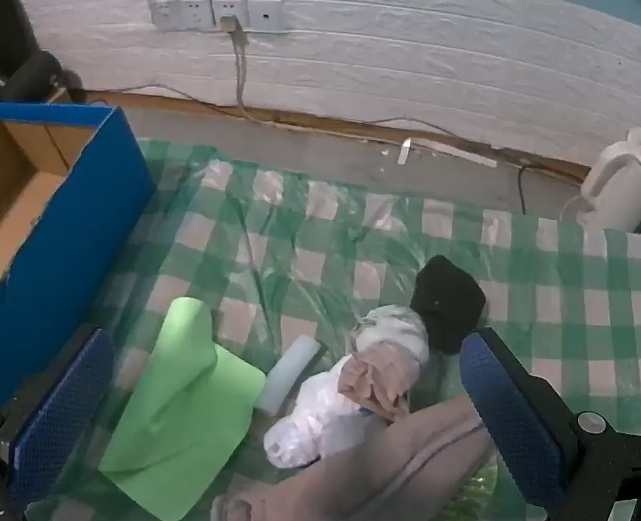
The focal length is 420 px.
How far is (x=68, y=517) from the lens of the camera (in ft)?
0.771

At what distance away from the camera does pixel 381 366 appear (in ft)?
0.832

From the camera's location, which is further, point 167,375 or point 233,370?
point 233,370

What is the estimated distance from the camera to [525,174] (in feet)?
3.004

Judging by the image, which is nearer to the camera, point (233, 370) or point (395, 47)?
point (233, 370)

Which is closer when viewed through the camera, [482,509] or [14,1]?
[482,509]

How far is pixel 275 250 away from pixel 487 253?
197 millimetres

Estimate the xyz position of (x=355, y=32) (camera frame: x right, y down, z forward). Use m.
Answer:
(0.079, -0.459, 0.772)

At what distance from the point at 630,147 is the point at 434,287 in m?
0.614

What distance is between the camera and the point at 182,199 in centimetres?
39.9

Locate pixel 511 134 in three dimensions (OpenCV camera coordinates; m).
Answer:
(0.446, -0.275, 0.873)

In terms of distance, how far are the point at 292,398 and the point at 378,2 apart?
726 mm

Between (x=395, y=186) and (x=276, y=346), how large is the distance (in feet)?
2.135

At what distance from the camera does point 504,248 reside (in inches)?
14.76

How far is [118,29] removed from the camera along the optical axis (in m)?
0.885

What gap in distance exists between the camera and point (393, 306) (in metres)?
0.323

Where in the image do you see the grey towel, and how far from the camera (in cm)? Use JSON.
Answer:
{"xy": [358, 482], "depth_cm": 20.3}

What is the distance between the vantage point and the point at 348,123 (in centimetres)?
98.0
